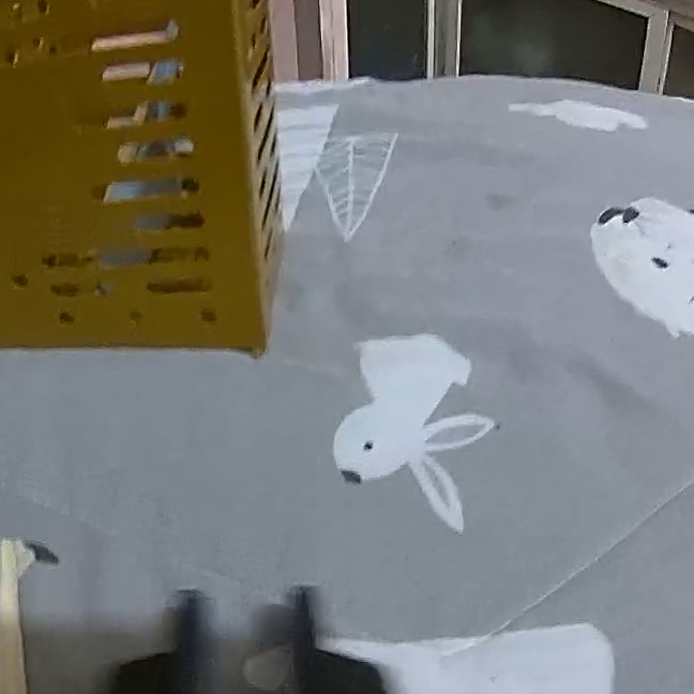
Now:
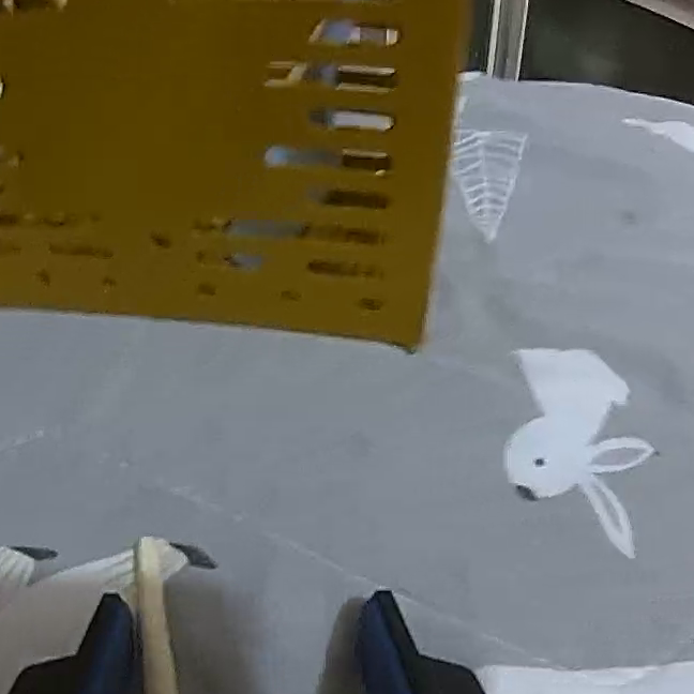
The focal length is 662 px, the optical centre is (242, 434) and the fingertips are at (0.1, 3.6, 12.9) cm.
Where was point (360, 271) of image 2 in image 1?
[192, 287]
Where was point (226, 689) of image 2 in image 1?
[72, 670]
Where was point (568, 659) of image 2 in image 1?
[389, 632]
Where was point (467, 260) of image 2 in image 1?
[322, 262]
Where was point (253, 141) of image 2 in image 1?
[82, 183]
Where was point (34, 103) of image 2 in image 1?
out of view
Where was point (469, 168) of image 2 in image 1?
[338, 173]
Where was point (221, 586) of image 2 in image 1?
[63, 579]
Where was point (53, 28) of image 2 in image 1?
out of view
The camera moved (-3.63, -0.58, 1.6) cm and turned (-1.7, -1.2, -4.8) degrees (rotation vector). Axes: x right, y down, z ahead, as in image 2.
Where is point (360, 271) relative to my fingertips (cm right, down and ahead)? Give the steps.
In image 1: (192, 287)
Lens distortion: small
Without the rotation = (192, 287) rotated by (1.7, 1.2, 4.8) degrees = (219, 263)
Parallax in x = 219 - 360 = -141 px
Pixels from centre = 219 - 242 = -23 px
Depth = (focal length * move right - pixels from centre * move ahead) / parallax = (662 * (-3.63) - (-23) * 1.6) / (-141) = (-2403.06 - (-36.8)) / (-141) = -2366.26 / (-141) = 16.8 cm
Right of the camera ~ 3.1 cm
Down from the camera ~ -4.2 cm
From the fingertips = (right, down, depth) - fingertips = (3.1, -4.2, 16.8) - (0.1, 3.6, 12.9) = (3.0, -7.8, 3.9) cm
Between the fingers? no
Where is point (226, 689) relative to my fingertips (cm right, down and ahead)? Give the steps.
In image 1: (72, 670)
Lens distortion: too large to triangulate
Depth by eye ~ 12.0 cm
Right of the camera ~ -0.3 cm
Down from the camera ~ 4.9 cm
From the fingertips = (right, down, depth) - fingertips = (-0.3, 4.9, 12.0) - (0.1, 3.6, 12.9) = (-0.4, 1.3, -0.9) cm
Between the fingers? yes
